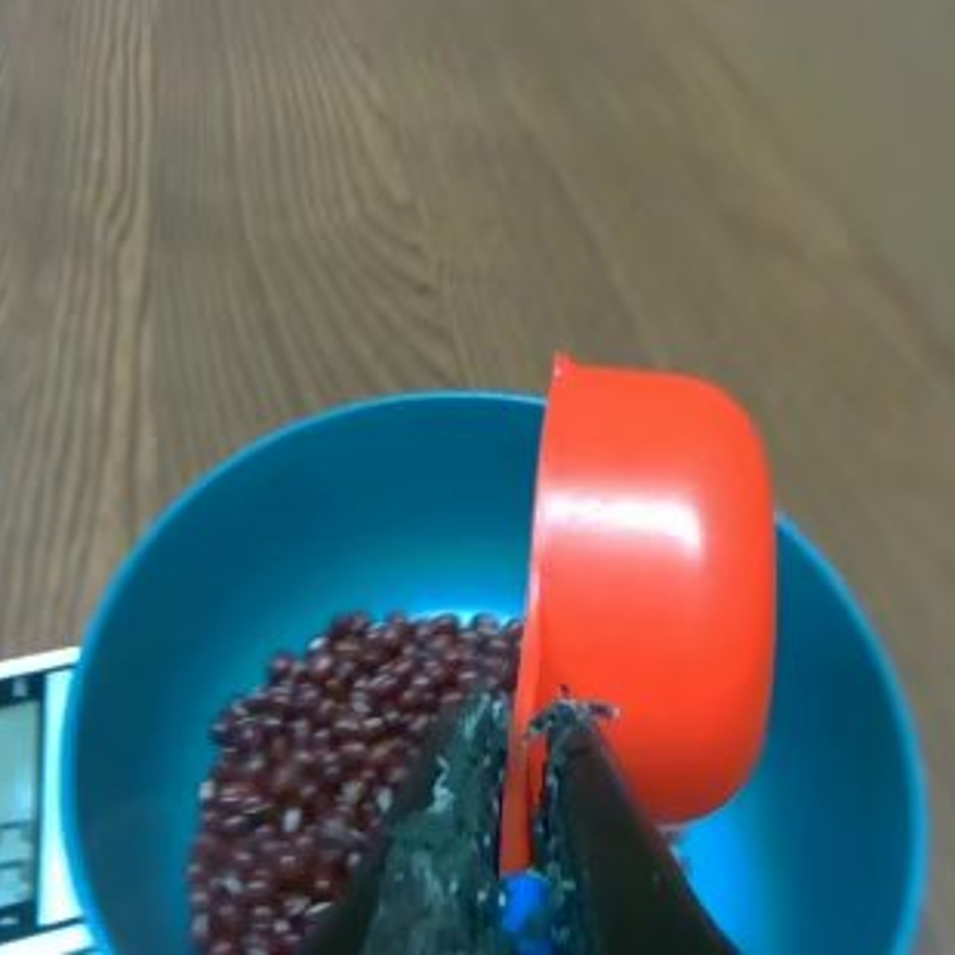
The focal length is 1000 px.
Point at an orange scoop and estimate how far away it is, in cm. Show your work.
Pixel: (651, 611)
Edges: (529, 614), (771, 638)
Size in pixels = sqrt((771 - 529)**2 + (638 - 614)**2) = 243 px
Real size ~ 2.9 cm
Distance = focal length * real size / size in pixels = 1000 * 2.9 / 243 = 11.9 cm
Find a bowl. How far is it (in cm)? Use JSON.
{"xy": [361, 512], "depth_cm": 26.1}
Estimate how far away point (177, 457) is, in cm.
35.4
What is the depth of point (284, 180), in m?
0.49
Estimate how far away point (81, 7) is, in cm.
57.7
